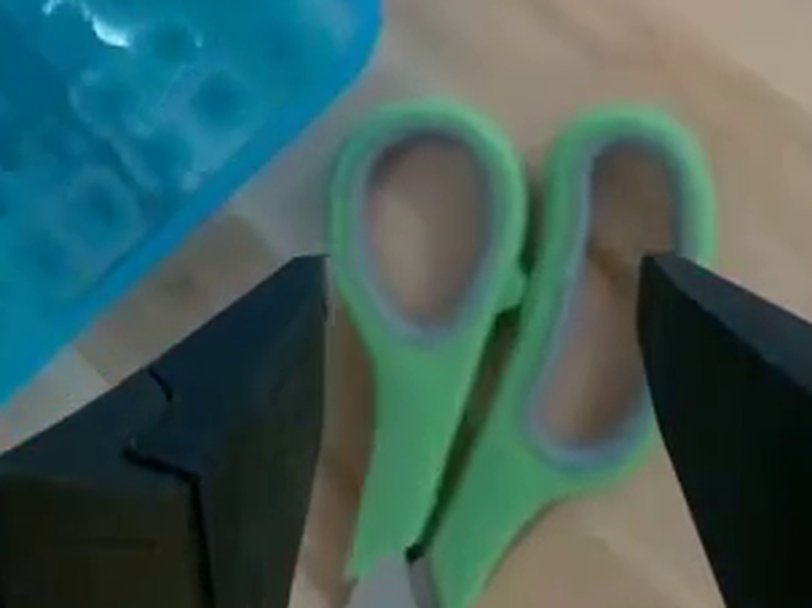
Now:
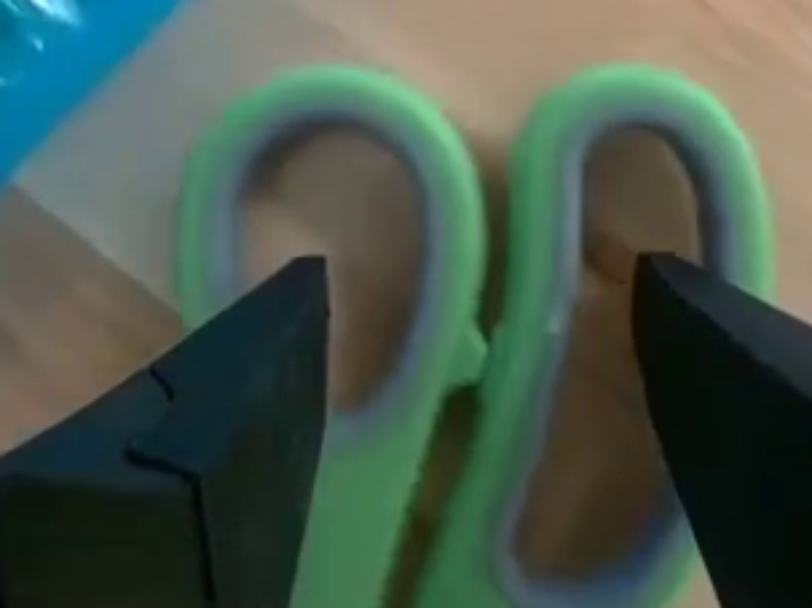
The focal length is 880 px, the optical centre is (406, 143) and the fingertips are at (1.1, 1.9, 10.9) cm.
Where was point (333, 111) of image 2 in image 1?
[431, 128]
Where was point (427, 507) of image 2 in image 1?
[482, 387]
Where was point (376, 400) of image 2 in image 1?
[452, 320]
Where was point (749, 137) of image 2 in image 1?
[708, 163]
